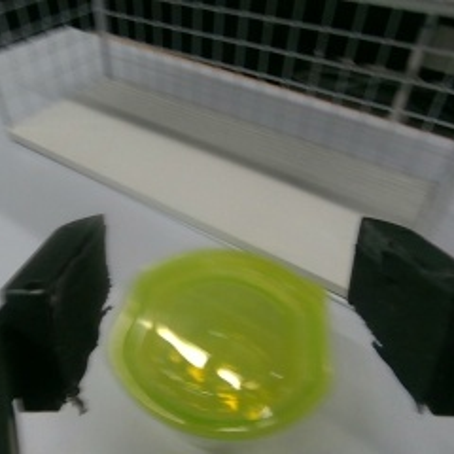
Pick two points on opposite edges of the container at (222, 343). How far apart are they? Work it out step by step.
True size ~ 10.2 cm
Edges: (110, 345), (328, 345)
Size in the image = 328 - 110 = 218 px
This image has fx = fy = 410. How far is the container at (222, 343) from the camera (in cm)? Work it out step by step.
Depth = focal length * true size / size in the image = 410 * 10.2 / 218 = 19.2 cm
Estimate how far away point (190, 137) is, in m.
0.421
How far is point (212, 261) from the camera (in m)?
0.234
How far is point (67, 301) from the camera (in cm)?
7.2
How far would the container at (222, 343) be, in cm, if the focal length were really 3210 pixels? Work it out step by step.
Depth = focal length * true size / size in the image = 3210 * 10.2 / 218 = 150.2 cm
